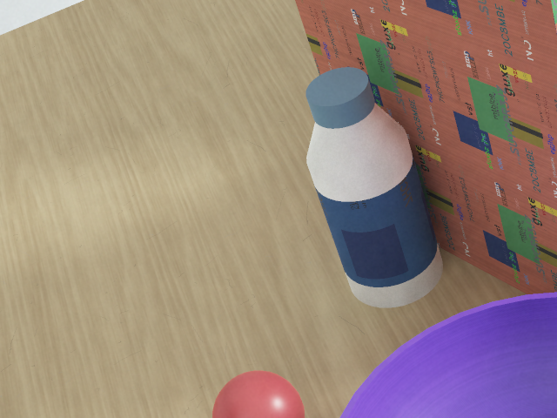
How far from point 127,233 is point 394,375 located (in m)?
0.26

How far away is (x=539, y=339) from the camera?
1.805 feet

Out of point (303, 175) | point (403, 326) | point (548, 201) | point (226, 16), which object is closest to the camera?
point (548, 201)

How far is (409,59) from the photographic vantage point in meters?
0.57

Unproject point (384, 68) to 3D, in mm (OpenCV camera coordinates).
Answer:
(50, -66, 593)

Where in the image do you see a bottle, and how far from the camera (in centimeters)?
[370, 192], 59.0 centimeters

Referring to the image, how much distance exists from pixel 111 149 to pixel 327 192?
0.863 ft

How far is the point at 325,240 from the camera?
0.69 m

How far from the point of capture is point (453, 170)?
60.0cm

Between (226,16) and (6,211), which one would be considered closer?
(6,211)

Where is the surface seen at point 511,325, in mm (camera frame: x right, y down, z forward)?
(102, 51, 551)

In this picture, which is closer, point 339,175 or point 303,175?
point 339,175

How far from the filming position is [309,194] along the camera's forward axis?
727mm

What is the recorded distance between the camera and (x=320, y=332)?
2.097ft

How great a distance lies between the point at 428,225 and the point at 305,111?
0.622 feet

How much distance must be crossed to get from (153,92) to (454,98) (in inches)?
13.58

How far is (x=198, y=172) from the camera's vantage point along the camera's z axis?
775 millimetres

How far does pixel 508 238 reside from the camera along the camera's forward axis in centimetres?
59.8
